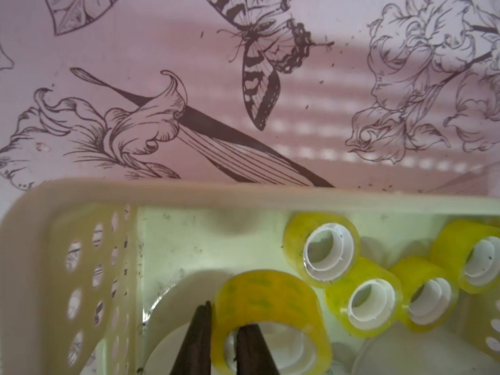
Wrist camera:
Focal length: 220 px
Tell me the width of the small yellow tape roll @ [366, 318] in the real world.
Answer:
I'd estimate 47 mm.
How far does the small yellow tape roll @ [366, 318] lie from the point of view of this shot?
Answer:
Roughly 158 mm.
